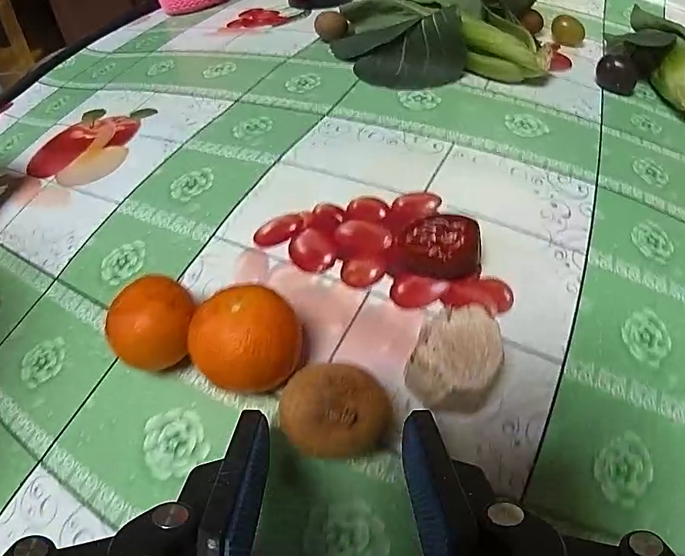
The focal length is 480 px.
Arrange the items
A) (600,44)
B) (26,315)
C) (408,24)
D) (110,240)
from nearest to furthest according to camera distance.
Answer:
(26,315) < (110,240) < (408,24) < (600,44)

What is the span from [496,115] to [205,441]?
0.202 metres

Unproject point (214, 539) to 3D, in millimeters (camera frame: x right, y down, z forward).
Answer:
(-21, 43, 68)

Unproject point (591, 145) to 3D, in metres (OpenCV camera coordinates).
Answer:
(0.124, -0.067, 0.208)

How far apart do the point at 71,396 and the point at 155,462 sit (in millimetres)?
44

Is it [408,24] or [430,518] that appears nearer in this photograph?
[430,518]

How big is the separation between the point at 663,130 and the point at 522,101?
3.46 inches

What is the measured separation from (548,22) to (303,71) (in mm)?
208

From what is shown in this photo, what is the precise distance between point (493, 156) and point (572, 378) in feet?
0.365

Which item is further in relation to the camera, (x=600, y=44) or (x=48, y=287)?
(x=600, y=44)

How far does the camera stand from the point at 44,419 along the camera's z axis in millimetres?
136

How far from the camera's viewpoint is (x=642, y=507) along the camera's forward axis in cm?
10.4

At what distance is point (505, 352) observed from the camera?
141mm

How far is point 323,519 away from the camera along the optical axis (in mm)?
114

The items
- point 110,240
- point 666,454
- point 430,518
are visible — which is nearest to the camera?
point 430,518

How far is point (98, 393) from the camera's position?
0.466 feet

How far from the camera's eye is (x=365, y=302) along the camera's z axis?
15.7 cm

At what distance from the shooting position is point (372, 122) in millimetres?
227

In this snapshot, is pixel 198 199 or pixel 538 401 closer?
pixel 538 401

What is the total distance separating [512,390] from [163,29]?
0.419 meters

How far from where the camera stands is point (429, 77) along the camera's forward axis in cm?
24.8

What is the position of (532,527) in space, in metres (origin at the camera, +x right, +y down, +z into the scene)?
(0.032, 0.042, 0.068)

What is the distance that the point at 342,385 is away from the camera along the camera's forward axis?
11.5cm
